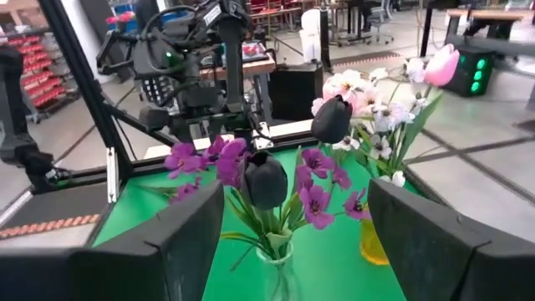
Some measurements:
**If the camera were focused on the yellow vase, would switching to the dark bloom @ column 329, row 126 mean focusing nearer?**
yes

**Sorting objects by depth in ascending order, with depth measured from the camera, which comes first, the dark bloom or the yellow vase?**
the dark bloom

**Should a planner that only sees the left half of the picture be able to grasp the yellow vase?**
no

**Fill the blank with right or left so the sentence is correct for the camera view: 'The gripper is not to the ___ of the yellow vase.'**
right

